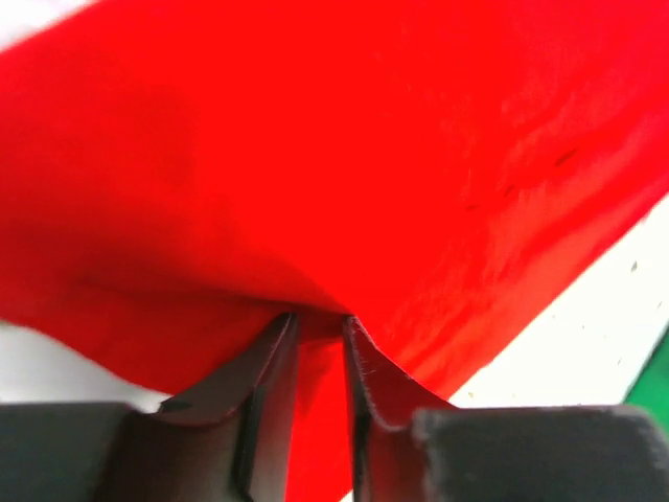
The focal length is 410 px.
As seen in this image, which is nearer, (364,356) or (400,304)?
(364,356)

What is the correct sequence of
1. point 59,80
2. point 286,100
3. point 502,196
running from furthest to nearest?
point 502,196 > point 286,100 > point 59,80

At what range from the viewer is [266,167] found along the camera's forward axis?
122 mm

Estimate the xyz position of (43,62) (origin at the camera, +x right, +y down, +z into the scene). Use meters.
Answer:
(-0.063, -0.041, 0.085)

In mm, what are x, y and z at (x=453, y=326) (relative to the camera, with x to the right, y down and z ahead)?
(57, 37, 206)

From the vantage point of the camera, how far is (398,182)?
152mm

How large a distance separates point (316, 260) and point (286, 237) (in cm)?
1.6

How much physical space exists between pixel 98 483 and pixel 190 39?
99 mm

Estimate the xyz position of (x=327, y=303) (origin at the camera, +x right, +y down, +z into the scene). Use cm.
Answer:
(-0.5, 1.9, 15.6)

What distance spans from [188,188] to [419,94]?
85mm

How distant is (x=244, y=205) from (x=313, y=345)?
0.216 feet

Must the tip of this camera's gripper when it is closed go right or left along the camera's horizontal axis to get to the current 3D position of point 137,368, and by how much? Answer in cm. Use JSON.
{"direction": "left", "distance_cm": 5.4}

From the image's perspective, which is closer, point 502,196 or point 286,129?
point 286,129

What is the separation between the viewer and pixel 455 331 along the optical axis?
20.9 cm

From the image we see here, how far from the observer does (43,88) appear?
0.284ft

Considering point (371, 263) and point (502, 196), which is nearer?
point (371, 263)

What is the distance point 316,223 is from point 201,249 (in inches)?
1.55

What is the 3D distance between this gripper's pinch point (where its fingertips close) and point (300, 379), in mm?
31

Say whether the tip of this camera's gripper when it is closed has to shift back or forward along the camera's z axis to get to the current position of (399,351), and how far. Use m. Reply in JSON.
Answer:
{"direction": "forward", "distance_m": 0.043}

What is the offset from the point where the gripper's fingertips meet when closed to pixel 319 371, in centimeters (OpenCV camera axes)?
(-0.1, 2.4, 1.9)

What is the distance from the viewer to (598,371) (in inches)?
15.47

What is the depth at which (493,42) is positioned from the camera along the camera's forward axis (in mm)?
150

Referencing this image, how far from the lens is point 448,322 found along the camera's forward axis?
0.667 feet

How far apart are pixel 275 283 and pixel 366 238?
0.039 metres

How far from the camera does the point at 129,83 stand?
9.5cm

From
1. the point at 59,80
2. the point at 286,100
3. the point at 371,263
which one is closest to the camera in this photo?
the point at 59,80

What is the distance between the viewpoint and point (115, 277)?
0.110 m
